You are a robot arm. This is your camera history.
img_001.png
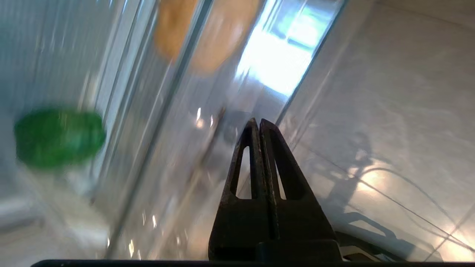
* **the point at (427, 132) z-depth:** 885 millimeters
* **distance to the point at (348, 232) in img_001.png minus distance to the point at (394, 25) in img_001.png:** 177 millimeters
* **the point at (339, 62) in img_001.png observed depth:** 953 millimeters
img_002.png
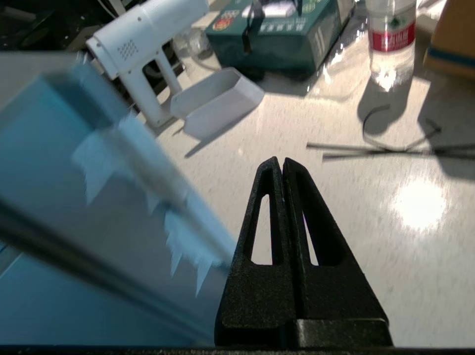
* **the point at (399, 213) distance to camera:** 384 millimeters
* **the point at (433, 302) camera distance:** 316 millimeters
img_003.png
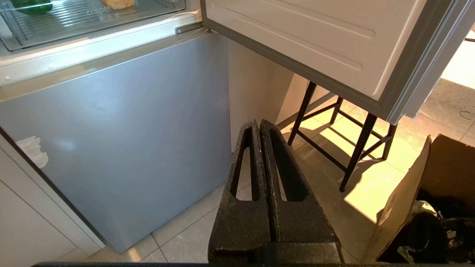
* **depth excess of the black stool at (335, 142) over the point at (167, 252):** 441 millimeters
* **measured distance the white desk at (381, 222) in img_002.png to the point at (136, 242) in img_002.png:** 312 millimeters
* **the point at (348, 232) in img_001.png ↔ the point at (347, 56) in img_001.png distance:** 743 millimeters
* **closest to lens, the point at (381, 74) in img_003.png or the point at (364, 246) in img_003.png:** the point at (381, 74) in img_003.png
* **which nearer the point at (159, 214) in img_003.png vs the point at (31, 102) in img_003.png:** the point at (31, 102) in img_003.png
